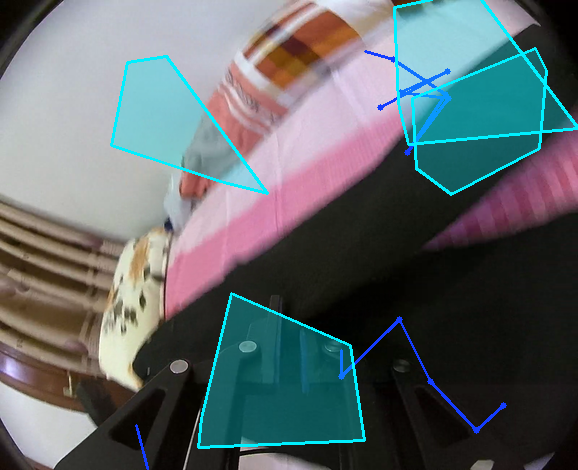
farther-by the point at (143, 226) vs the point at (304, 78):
57.5 cm
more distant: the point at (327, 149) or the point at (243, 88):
the point at (243, 88)
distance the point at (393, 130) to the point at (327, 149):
9.5 cm
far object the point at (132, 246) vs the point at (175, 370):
the point at (132, 246)
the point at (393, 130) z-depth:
20.2 cm
